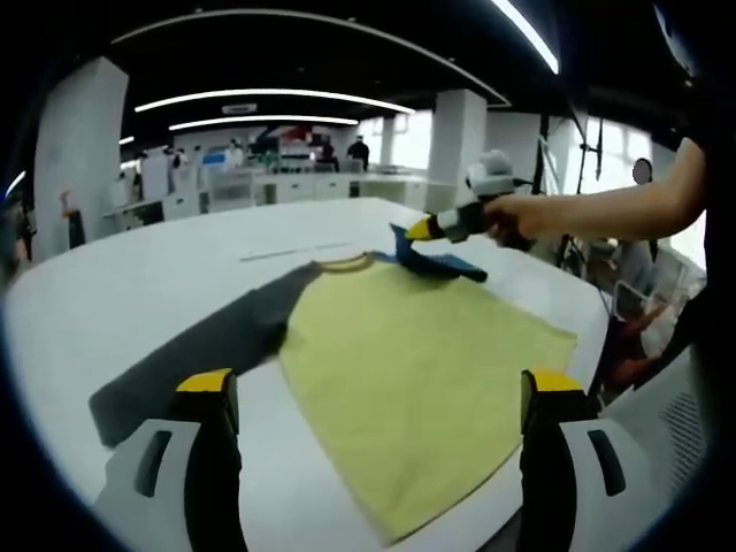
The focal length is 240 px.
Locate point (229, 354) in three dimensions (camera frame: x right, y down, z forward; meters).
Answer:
(-0.169, 0.095, 0.228)

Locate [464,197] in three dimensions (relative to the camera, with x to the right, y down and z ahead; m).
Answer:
(1.562, -1.336, 4.115)

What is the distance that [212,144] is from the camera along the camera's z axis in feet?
14.019

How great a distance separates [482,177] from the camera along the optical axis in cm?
32.0

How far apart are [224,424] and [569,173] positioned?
4865 mm

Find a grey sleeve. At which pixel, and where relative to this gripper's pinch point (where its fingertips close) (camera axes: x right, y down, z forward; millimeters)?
(196, 351), offset (-214, 46, 94)

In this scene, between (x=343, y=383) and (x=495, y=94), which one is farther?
(x=495, y=94)

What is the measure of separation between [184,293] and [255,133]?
6207mm

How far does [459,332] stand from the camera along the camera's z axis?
0.304 metres

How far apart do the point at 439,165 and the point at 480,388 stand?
4.610 meters

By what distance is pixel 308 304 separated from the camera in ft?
1.115

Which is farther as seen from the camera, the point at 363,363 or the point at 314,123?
the point at 314,123

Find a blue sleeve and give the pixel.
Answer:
[431,258]

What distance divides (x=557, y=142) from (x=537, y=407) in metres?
4.999

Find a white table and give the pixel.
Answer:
(137,276)

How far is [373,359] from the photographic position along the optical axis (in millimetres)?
253

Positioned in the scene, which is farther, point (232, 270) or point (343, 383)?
point (232, 270)

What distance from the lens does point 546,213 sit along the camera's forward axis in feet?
0.801

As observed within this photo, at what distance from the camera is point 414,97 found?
403.2 centimetres

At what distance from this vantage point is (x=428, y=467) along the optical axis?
140mm
